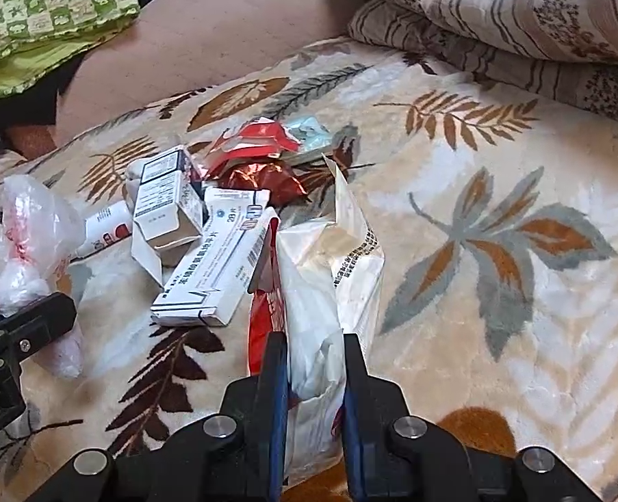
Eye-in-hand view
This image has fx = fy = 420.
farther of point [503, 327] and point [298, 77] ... point [298, 77]
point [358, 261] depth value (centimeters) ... 15
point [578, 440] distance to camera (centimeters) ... 15
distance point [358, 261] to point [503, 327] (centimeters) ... 10
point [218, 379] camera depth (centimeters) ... 21
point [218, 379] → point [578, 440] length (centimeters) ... 18
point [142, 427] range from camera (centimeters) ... 19
